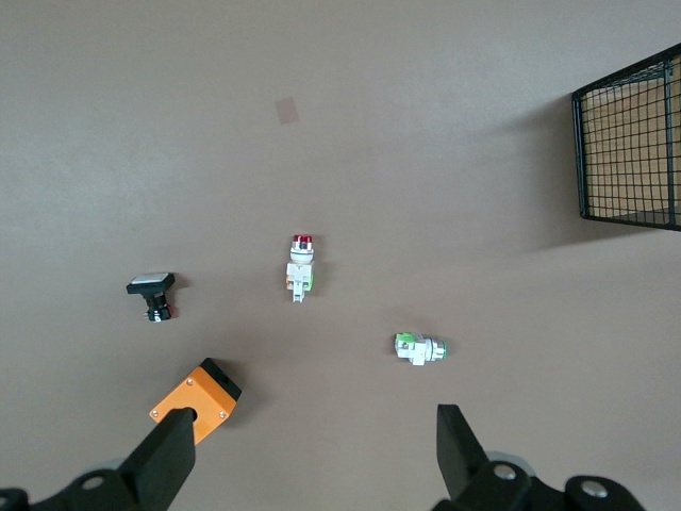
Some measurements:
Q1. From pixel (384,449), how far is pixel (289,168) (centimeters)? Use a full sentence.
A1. Pixel (384,449) and pixel (289,168) are 41.2 cm apart.

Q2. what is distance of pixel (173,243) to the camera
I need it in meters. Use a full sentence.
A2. Pixel (173,243) has a depth from the camera of 0.540 m.

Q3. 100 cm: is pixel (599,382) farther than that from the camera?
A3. No.

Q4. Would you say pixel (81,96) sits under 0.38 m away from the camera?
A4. No.

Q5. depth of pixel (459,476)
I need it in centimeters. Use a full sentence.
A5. The z-distance from the camera to pixel (459,476) is 12.1 cm.

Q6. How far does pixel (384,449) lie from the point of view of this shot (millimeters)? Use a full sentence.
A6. The camera is separated from pixel (384,449) by 587 mm.

